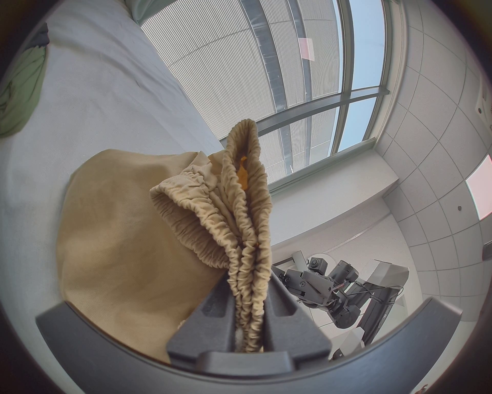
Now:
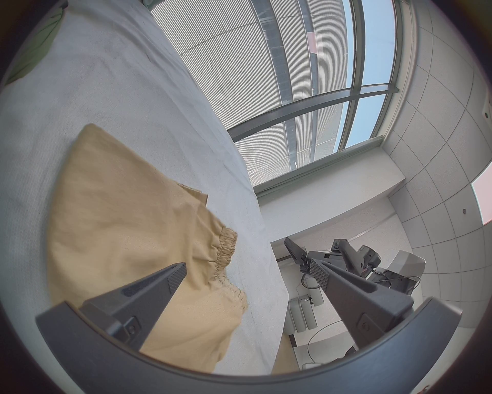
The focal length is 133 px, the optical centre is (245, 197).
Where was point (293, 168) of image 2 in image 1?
[289, 172]
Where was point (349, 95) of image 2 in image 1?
[340, 100]
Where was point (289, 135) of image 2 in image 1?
[284, 139]
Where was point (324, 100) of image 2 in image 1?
[317, 106]
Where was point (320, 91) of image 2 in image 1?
[313, 95]
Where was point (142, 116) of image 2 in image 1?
[136, 148]
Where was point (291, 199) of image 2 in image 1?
[287, 203]
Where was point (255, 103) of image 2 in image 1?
[248, 111]
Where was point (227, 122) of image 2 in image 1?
[223, 130]
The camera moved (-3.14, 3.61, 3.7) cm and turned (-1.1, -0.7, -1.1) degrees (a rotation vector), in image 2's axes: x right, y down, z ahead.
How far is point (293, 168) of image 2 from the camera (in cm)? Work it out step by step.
Same point in image 1: (289, 172)
Lens distortion: small
Without the rotation = (289, 172) rotated by (1.1, 0.7, 1.1) degrees = (291, 170)
Shift in x = 291 - 293 = -2 px, too small to triangulate
Depth by eye ≈ 201.7 cm
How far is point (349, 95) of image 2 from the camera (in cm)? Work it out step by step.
Same point in image 1: (340, 100)
Lens distortion: too large to triangulate
Depth by eye ≈ 101.4 cm
